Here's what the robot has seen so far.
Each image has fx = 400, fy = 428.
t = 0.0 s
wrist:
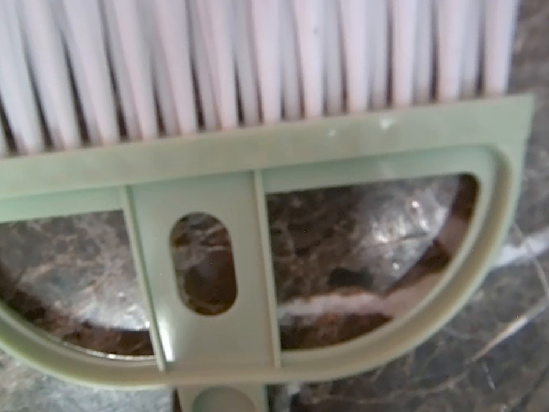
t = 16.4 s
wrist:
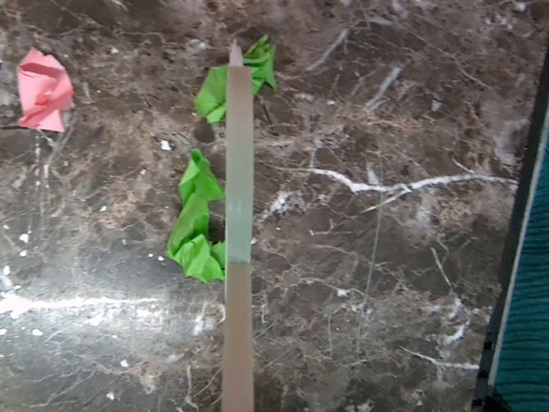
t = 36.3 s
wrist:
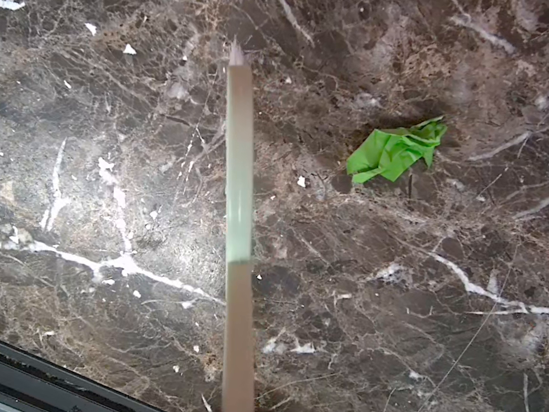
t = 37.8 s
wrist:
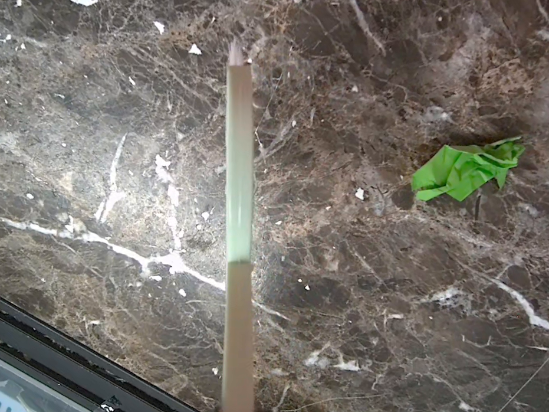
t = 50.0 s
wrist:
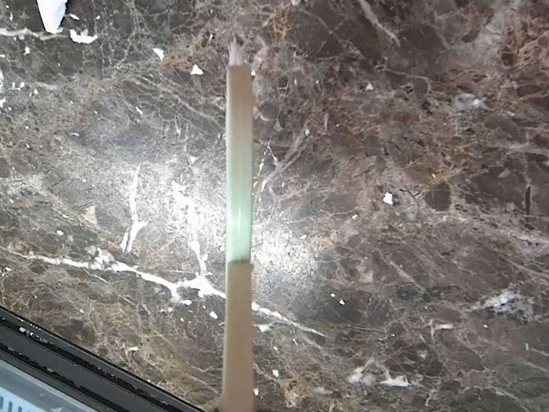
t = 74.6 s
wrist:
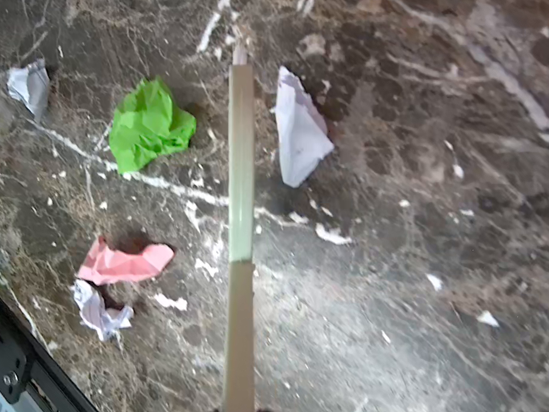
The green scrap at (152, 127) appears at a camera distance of 25 cm.
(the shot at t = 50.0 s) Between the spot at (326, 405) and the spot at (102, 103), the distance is 28 cm.
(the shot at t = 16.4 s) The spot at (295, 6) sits 30 cm from the camera.
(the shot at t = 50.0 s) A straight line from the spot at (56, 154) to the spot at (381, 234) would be 25 cm long.
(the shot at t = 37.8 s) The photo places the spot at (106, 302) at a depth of 33 cm.
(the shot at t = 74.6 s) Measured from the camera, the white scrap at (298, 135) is 22 cm away.
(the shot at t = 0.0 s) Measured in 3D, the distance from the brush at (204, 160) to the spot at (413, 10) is 4 cm.
